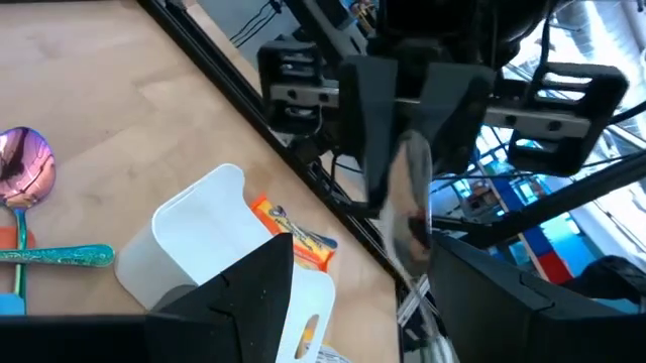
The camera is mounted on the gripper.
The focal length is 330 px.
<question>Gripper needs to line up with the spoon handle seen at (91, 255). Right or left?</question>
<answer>left</answer>
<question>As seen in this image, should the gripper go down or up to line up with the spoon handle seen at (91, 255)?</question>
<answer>down</answer>
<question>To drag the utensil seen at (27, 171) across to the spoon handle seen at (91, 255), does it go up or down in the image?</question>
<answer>down</answer>
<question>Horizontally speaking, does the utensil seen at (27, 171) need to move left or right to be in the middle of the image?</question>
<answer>right</answer>
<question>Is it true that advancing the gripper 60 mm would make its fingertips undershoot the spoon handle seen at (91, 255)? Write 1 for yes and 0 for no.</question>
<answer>1</answer>
